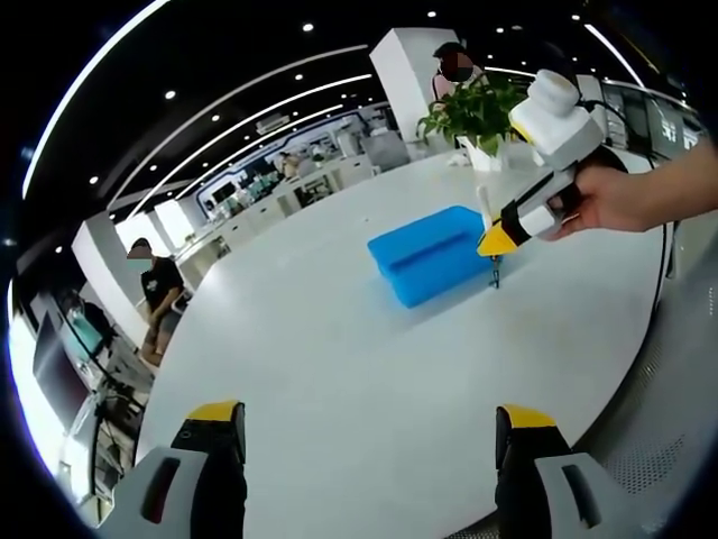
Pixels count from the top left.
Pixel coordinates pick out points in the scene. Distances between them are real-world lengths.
Operator: I want to know how far pixel (192, 155) is from pixel (344, 119). No need to be exact.
Robot: Around 3.3 m.
Operator: I want to know how far pixel (169, 293) is from pixel (549, 231). No need to be exact.
Robot: Around 2.1 m.
Operator: I want to know how far pixel (226, 165) is from pixel (323, 111). No need to be exact.
Robot: Around 2.5 m.
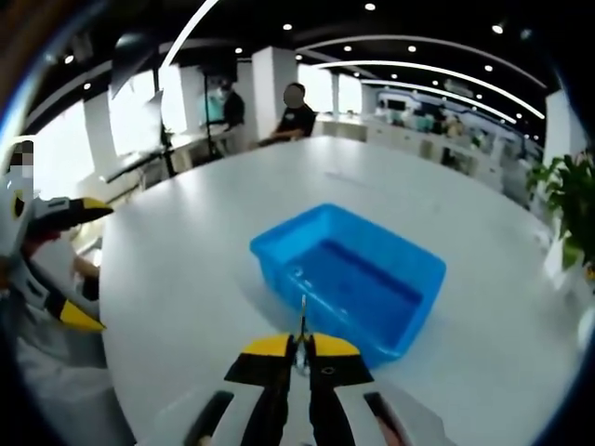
Operator: I want to know how far pixel (150, 174) is from pixel (402, 223). No need to be exact.
Robot: Around 2.1 m.
Operator: I want to know how far pixel (344, 198) is from pixel (164, 338). No need to be exact.
Robot: Around 0.4 m.
Operator: I want to know how far pixel (370, 104) is from pixel (332, 94). No need to be exact.
Robot: Around 1.1 m.
